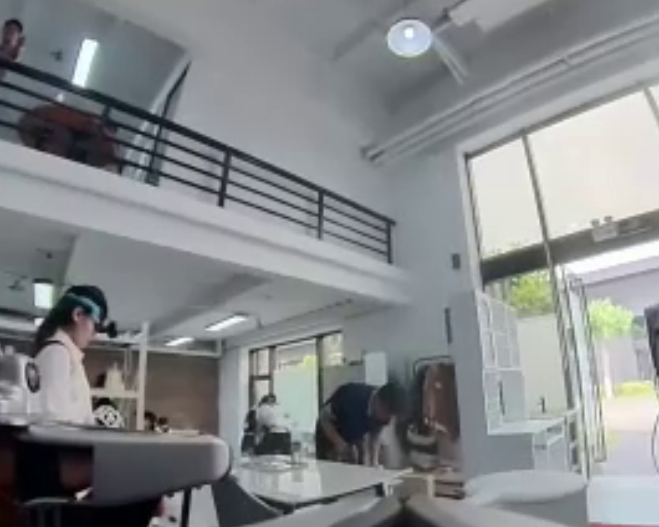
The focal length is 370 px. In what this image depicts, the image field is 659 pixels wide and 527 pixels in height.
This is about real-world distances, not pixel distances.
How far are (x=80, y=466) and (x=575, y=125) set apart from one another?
13.761 feet

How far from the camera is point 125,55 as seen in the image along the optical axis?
3.64m

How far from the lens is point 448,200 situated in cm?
389.6

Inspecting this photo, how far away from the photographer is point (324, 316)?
4738mm

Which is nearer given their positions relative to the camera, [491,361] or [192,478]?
[192,478]

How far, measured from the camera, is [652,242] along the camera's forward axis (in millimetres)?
2417

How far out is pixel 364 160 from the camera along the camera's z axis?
430.8cm

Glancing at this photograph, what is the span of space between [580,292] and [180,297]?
4019 millimetres

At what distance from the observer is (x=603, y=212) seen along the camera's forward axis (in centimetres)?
279.3

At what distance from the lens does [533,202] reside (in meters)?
3.36

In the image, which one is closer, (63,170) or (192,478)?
(192,478)

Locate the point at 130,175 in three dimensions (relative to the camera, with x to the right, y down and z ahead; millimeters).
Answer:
(-1709, -764, 3128)

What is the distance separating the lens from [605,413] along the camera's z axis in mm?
2560

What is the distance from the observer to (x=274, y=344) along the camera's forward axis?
17.635 ft

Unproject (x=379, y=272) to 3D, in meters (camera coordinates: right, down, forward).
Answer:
(0.498, 0.085, 3.773)

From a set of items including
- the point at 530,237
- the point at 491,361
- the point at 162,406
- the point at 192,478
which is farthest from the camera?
the point at 162,406

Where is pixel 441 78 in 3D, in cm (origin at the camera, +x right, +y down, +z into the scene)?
(121.9, -217.1, 401.7)

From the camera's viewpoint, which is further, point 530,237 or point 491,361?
point 530,237

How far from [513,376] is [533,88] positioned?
283.7cm

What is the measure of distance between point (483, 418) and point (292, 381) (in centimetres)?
332.4

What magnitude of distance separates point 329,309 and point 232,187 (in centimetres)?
196.9

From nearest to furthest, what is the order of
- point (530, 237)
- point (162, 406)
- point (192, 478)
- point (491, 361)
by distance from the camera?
point (192, 478)
point (491, 361)
point (530, 237)
point (162, 406)

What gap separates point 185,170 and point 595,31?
12.828 ft
